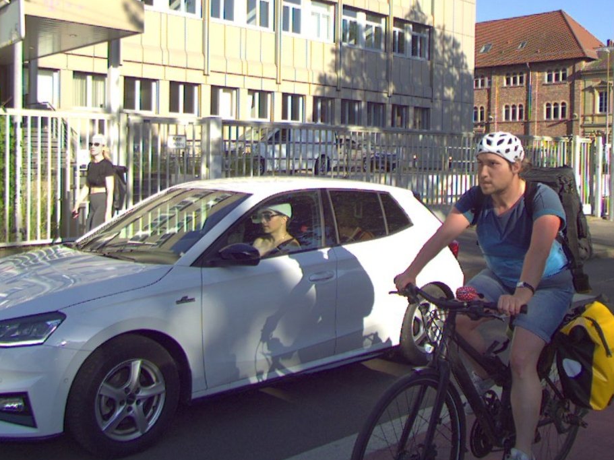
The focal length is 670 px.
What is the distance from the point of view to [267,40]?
33.9m

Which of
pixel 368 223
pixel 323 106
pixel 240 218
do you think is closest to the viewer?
pixel 240 218

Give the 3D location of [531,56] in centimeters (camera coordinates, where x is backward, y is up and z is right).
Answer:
(-6946, 1742, 2330)

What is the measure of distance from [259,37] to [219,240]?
102ft

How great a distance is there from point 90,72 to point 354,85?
1658 centimetres

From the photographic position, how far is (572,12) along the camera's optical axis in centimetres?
7169

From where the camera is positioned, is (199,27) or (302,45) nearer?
(199,27)

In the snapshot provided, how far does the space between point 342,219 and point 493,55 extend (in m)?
72.3

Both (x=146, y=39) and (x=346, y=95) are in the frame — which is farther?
(x=346, y=95)

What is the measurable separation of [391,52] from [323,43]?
585cm

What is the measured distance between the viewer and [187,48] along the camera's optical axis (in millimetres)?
30418

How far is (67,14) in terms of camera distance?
53.2ft

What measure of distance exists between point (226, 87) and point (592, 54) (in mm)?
47838

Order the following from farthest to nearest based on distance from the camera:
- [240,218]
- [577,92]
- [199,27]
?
[577,92] → [199,27] → [240,218]

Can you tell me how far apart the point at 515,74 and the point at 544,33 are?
20.4ft

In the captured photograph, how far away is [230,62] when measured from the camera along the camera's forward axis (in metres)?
32.2

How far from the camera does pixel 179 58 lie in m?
30.0

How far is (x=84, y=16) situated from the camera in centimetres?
1653

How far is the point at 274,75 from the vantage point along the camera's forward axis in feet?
113

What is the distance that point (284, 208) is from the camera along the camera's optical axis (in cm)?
478

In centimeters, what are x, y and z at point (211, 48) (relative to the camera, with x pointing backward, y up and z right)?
(-3147, 839, -461)

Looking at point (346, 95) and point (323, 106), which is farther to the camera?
point (323, 106)

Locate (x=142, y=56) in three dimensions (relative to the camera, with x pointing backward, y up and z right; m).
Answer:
(-28.72, 7.38, -7.27)
